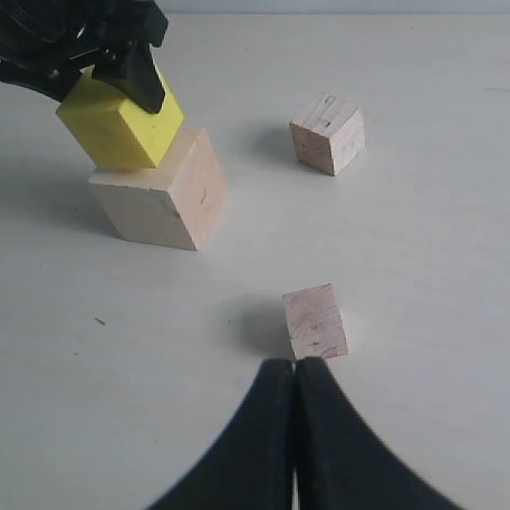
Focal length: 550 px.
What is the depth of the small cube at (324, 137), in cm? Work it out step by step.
Real size ~ 7.6 cm
Opposite edges: (301, 161), (356, 106)
Size in pixels = sqrt((356 - 301)**2 + (161 - 106)**2) = 78 px
Distance from the camera = focal length * real size / size in pixels = 550 * 7.6 / 78 = 53.6 cm
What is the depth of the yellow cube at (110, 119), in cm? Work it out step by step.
Real size ~ 9.3 cm
Opposite edges: (60, 118), (182, 122)
Size in pixels = sqrt((182 - 60)**2 + (122 - 118)**2) = 122 px
Distance from the camera = focal length * real size / size in pixels = 550 * 9.3 / 122 = 41.9 cm
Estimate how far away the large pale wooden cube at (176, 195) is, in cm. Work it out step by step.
Real size ~ 10.8 cm
Opposite edges: (115, 226), (221, 173)
Size in pixels = sqrt((221 - 115)**2 + (226 - 173)**2) = 119 px
Distance from the camera = focal length * real size / size in pixels = 550 * 10.8 / 119 = 49.9 cm
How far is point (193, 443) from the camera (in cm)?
39.0
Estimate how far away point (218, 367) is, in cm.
42.4
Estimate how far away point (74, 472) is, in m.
0.393
